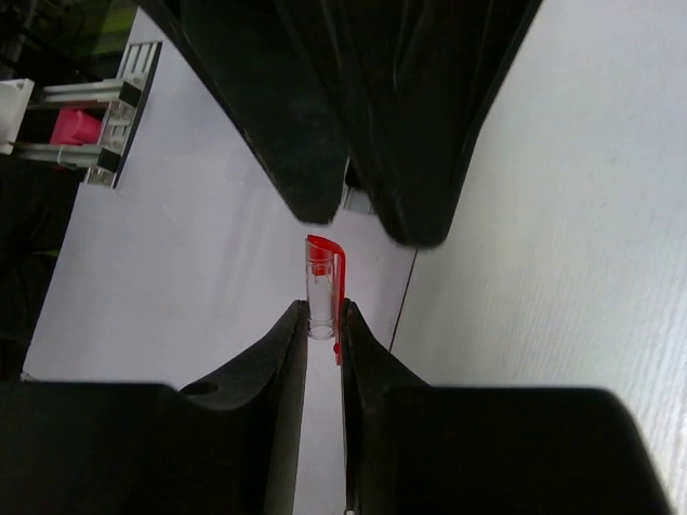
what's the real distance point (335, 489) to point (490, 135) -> ~337 millimetres.
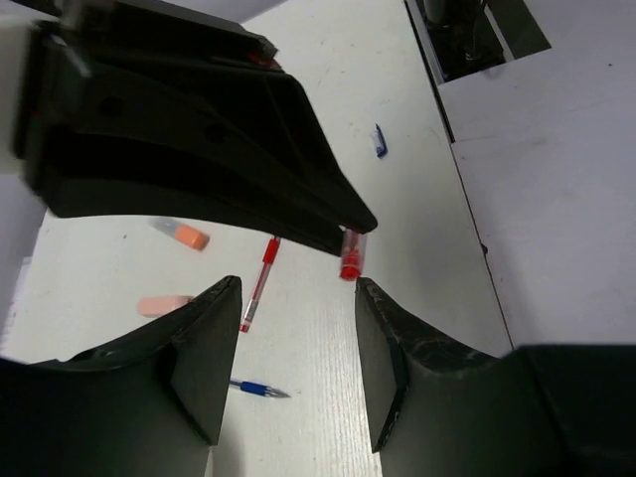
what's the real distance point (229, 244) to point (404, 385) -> ~455 millimetres.
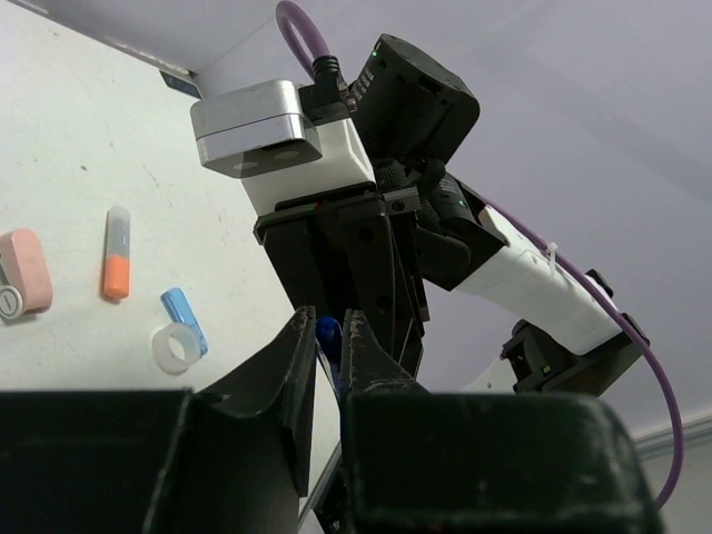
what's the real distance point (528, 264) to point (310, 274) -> ~210 millimetres.
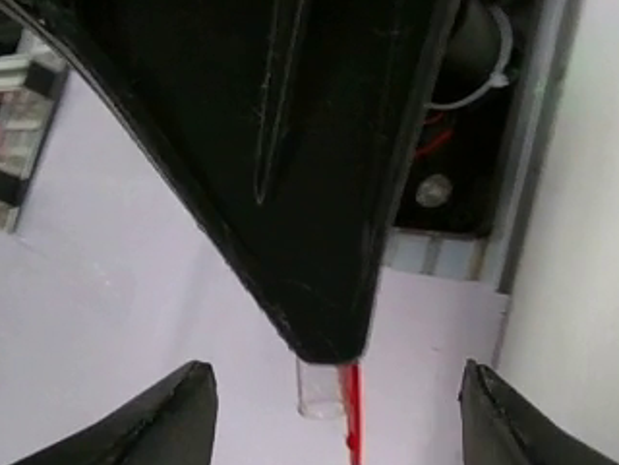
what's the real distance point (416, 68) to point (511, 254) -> ~285 millimetres.
